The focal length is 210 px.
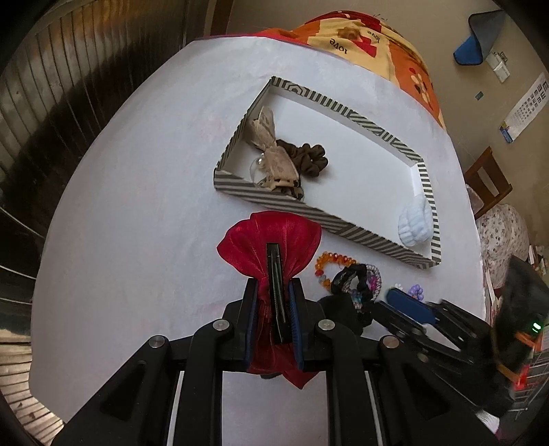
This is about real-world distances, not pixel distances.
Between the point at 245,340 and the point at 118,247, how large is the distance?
173 millimetres

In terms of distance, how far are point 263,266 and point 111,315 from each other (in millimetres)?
163

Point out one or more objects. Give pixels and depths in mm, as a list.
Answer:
- brown scrunchie (305, 158): 241 mm
- tan bow (270, 154): 202 mm
- striped tray (274, 201): 208 mm
- red bow clip (270, 236): 121 mm
- pale blue scrunchie (415, 223): 245 mm

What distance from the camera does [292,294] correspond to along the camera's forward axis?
10.2 cm

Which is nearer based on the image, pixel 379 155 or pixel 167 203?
pixel 167 203

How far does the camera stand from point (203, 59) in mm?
294

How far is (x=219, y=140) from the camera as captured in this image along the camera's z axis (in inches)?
9.60

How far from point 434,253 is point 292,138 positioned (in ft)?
0.910

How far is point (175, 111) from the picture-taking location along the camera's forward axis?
0.787ft

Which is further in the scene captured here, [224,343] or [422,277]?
[422,277]

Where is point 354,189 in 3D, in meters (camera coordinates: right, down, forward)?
(0.113, -0.057, 0.280)

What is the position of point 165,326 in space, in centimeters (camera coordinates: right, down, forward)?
(-9.9, 8.7, 15.8)

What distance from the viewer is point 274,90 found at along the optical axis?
30.1 centimetres

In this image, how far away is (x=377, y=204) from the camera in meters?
0.284

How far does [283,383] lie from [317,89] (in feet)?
1.512

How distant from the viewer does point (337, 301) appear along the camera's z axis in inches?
7.37

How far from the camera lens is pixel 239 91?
0.951 feet

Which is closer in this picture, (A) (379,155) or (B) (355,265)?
(B) (355,265)
